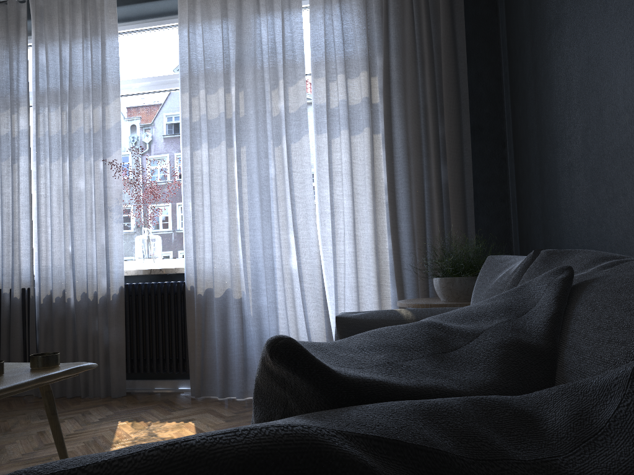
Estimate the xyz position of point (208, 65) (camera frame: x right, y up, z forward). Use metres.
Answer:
(-0.69, 1.16, 3.53)

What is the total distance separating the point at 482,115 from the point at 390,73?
2.08ft

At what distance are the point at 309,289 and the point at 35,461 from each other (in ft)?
5.38

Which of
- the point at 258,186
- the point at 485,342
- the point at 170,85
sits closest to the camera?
the point at 485,342

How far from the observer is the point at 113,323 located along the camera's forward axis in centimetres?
360

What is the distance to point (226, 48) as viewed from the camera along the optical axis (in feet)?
11.5

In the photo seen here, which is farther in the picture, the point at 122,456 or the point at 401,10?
the point at 401,10

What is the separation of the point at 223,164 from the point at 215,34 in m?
0.86

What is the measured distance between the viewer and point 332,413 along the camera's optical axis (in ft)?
1.28

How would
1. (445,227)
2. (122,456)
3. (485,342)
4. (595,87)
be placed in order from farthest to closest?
(445,227), (595,87), (485,342), (122,456)

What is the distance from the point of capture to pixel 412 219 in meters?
3.28

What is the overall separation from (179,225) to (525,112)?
2.44 m

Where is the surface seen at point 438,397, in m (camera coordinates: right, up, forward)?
(0.11, -0.13, 0.48)

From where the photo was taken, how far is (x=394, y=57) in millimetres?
3337

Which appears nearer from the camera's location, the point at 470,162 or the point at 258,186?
the point at 470,162

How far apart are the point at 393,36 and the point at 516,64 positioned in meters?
0.78

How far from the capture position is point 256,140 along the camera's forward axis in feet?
11.4

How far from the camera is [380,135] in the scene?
330cm

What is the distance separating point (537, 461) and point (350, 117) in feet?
10.2

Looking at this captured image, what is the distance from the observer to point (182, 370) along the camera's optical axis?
11.7 ft

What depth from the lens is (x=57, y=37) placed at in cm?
381

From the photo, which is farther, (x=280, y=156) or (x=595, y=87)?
(x=280, y=156)

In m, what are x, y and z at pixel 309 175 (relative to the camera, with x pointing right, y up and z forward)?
(-0.04, 0.44, 3.40)
